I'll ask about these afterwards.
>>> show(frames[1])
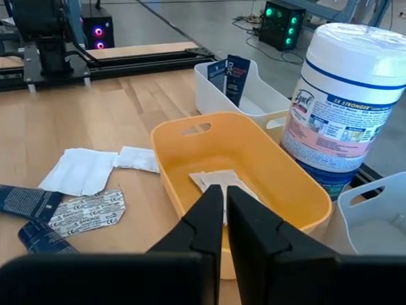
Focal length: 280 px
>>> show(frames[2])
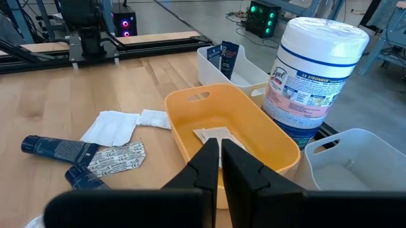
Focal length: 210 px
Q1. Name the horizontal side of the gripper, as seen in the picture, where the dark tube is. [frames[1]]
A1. left

